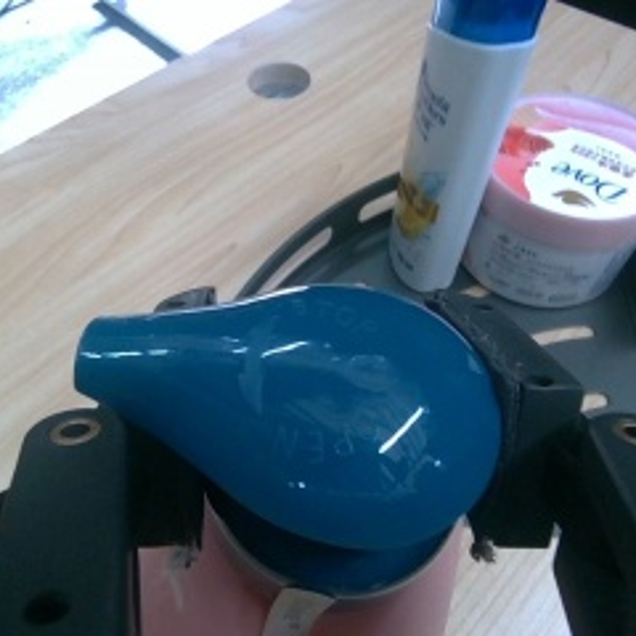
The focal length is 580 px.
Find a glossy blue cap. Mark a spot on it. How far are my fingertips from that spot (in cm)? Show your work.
Where the fingertips would meet: pixel (319, 356), depth ≈ 11.4 cm
Glossy blue cap: pixel (306, 398), depth ≈ 7.3 cm
Forward = object depth - fingertip depth = 7.3 - 11.4 = -4.1 cm
Right of the fingertips ≈ -0.5 cm
Down from the fingertips ≈ 0.3 cm
Distance = sqrt(forward^2 + right^2 + down^2) = sqrt((-4.1)^2 + (-0.5)^2 + 0.3^2) = 4.1 cm
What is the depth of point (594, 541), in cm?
7.0
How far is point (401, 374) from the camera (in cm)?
7.5
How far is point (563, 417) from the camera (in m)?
0.077
